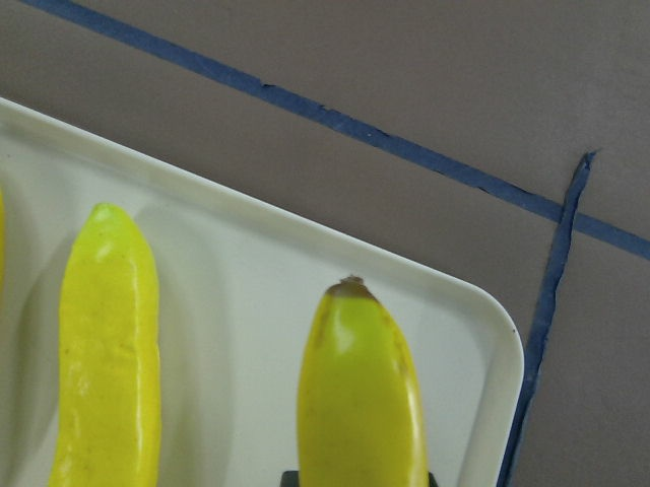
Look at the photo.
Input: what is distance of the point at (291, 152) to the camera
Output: 0.225 m
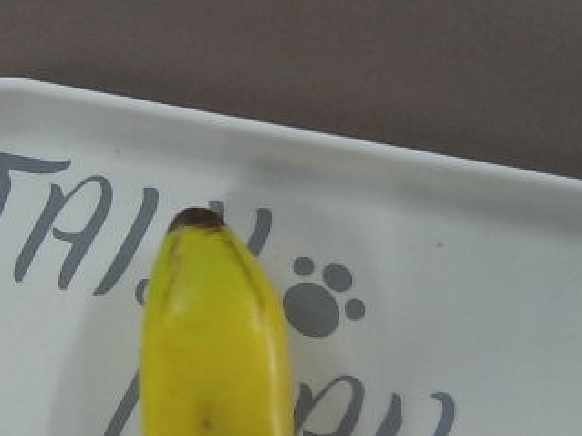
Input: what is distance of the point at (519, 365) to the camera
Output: 0.208 m
